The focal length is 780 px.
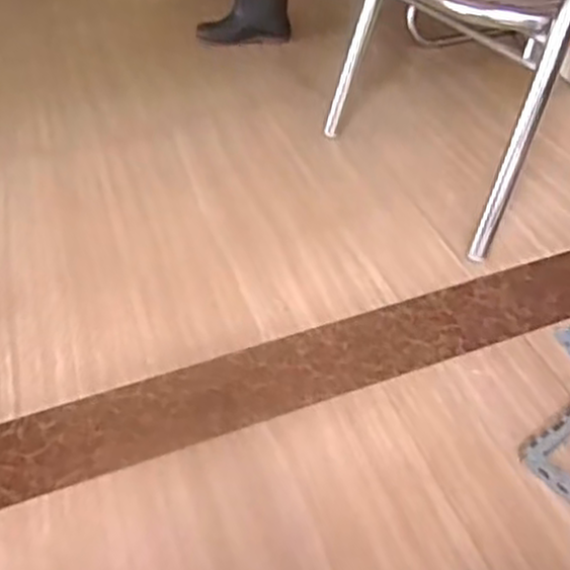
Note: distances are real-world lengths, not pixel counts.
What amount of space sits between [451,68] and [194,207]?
2.383 feet

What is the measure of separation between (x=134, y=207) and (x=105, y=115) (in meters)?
0.374

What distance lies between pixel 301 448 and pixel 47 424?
357 millimetres

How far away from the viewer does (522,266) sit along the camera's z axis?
1.279m

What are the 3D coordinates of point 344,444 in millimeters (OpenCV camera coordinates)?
(82, 210, 1049)

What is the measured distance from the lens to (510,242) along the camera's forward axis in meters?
1.314

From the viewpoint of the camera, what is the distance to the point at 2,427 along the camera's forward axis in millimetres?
1144

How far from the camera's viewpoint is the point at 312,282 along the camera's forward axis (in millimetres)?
1287

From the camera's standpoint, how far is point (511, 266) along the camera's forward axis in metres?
1.282

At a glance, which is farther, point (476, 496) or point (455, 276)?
point (455, 276)

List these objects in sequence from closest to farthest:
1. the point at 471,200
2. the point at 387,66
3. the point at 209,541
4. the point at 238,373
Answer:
the point at 209,541
the point at 238,373
the point at 471,200
the point at 387,66

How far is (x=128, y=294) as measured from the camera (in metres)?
1.311

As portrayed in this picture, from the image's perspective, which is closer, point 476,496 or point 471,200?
point 476,496

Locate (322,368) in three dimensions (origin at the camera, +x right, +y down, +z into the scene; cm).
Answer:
(5.8, 12.0, 116.3)

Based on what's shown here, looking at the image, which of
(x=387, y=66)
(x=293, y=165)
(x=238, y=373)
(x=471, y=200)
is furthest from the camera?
(x=387, y=66)

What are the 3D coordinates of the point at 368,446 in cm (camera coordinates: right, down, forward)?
(11.2, 21.1, 104.2)

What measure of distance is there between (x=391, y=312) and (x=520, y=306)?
0.210 metres

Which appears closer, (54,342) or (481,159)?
(54,342)

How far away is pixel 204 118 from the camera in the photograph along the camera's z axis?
173.1 cm

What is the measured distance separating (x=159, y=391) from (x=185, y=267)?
0.852 feet

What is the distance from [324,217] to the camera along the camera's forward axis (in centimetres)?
143.2

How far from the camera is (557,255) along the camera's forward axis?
4.229 feet

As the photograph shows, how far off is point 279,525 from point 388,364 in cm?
30.6
